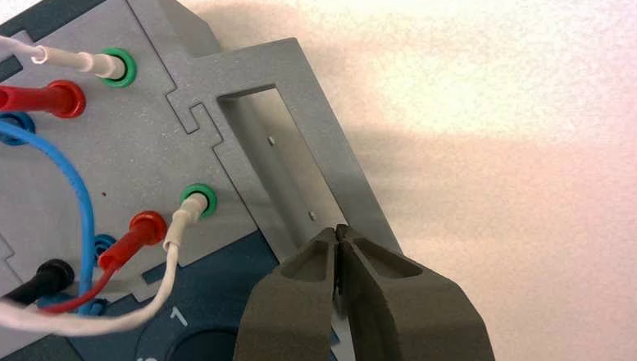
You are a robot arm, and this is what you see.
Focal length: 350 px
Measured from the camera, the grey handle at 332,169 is 134 mm away.
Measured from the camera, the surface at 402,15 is 201 mm away.
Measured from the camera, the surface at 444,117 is 215 mm away.
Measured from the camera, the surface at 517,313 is 247 mm away.
